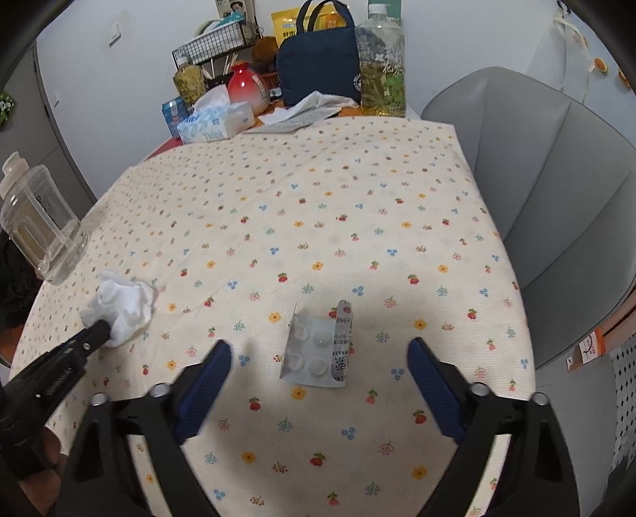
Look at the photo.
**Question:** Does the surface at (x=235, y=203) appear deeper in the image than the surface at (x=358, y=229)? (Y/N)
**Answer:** Y

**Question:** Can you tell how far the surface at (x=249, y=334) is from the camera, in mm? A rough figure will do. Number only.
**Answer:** 147

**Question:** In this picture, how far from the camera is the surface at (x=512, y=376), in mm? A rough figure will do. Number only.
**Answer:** 104

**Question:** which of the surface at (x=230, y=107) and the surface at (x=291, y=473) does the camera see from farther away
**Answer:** surface at (x=230, y=107)

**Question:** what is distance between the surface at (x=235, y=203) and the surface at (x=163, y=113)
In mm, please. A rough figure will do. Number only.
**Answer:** 494

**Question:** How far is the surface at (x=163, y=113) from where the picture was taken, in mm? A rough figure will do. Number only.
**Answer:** 431

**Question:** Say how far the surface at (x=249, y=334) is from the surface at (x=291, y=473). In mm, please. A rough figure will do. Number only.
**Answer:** 88

